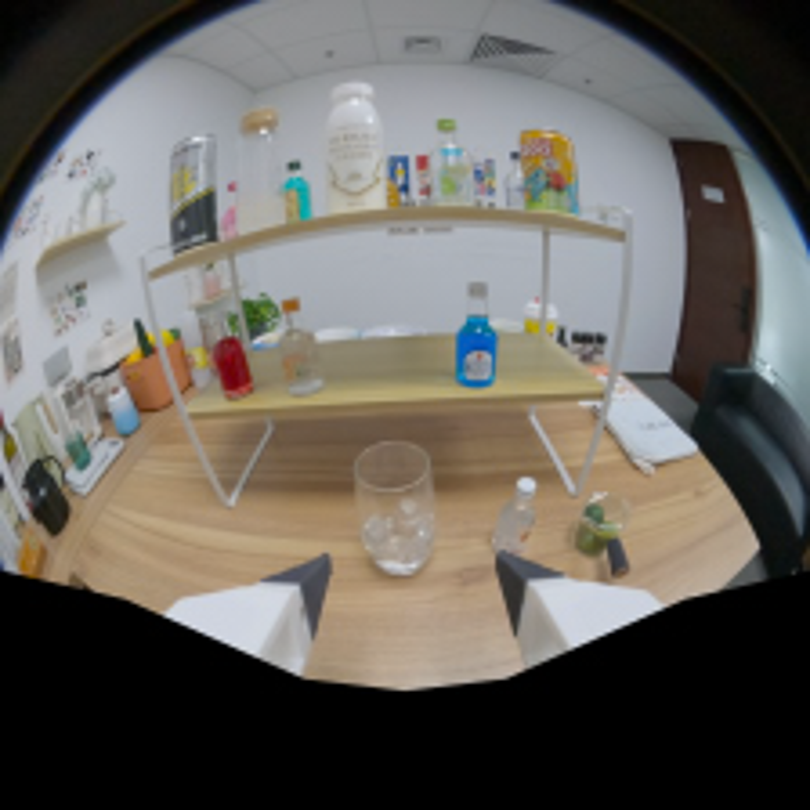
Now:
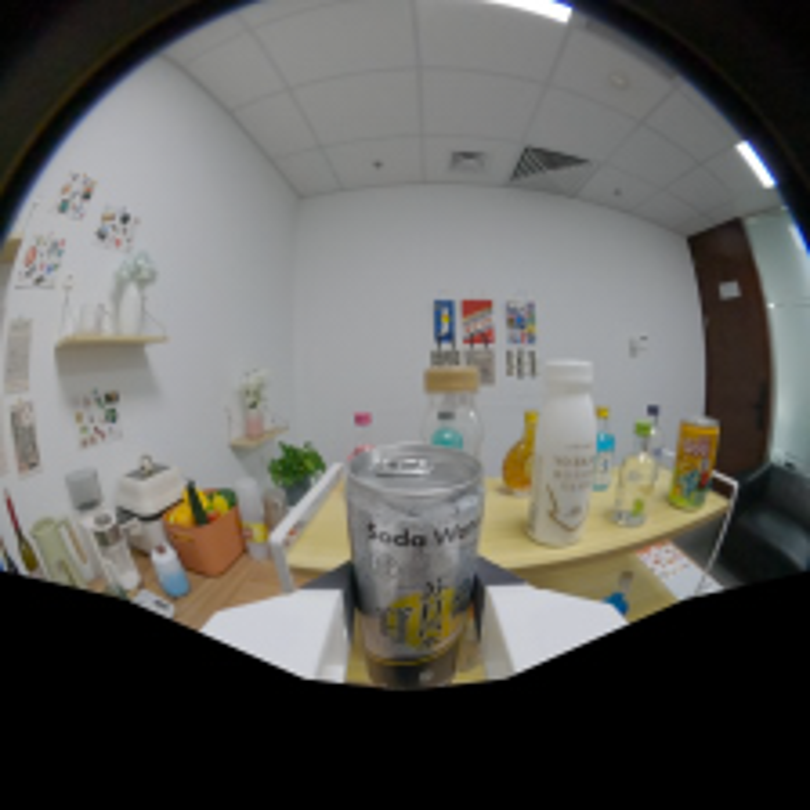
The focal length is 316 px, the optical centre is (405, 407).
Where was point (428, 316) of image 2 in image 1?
[382, 170]
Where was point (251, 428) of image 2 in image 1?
[209, 289]
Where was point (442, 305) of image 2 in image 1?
[397, 160]
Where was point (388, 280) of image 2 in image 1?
hidden
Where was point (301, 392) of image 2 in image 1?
[261, 255]
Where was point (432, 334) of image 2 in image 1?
[387, 186]
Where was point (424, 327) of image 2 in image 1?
[379, 180]
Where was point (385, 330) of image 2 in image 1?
hidden
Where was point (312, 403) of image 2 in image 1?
[272, 263]
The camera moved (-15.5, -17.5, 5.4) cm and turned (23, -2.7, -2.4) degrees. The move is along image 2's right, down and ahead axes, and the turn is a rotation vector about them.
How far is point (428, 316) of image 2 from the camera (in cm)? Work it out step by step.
Match in image 1: (382, 170)
Lens distortion: too large to triangulate
Estimated depth ≈ 197.4 cm
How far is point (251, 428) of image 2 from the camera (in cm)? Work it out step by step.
Match in image 1: (209, 289)
Lens distortion: too large to triangulate
Estimated depth ≈ 136.9 cm
